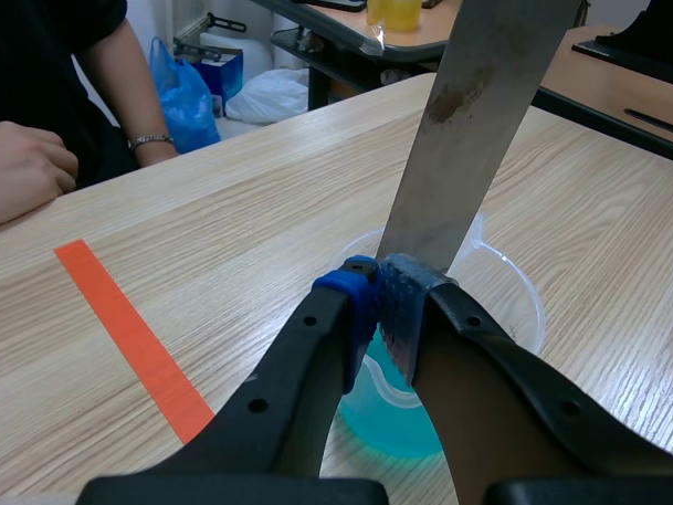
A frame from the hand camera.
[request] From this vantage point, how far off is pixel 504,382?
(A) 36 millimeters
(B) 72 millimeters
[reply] B
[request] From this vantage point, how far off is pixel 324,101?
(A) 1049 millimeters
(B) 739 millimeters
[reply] A
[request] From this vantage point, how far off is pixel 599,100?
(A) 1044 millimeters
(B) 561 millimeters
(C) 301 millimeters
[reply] B
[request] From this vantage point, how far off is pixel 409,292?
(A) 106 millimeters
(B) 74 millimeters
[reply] A
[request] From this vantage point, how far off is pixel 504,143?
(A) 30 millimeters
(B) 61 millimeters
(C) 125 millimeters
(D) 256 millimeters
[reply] C
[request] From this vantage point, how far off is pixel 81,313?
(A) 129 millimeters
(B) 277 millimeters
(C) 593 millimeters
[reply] B
